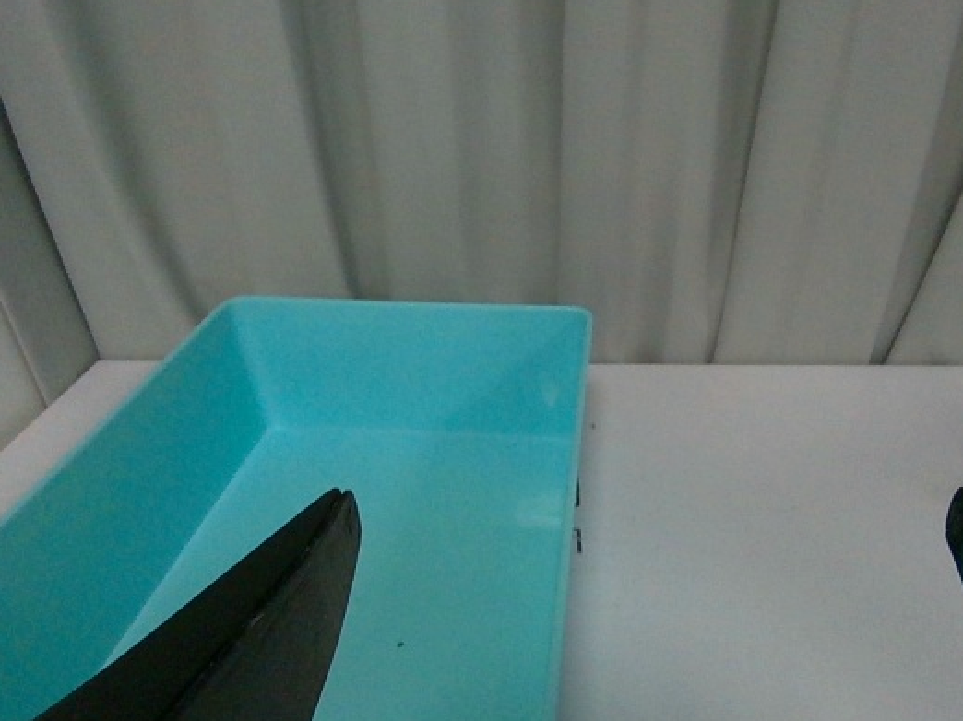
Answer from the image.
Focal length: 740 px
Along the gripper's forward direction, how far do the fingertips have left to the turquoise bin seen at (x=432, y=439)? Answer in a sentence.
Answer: Along the tool axis, the turquoise bin seen at (x=432, y=439) sits beyond the tool tip by 13 inches.
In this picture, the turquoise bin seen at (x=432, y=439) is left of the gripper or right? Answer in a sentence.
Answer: Relative to the end effector, the turquoise bin seen at (x=432, y=439) falls on the left.
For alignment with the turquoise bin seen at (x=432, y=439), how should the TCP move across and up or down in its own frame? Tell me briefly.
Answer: Go 4 inches left and 10 inches down.
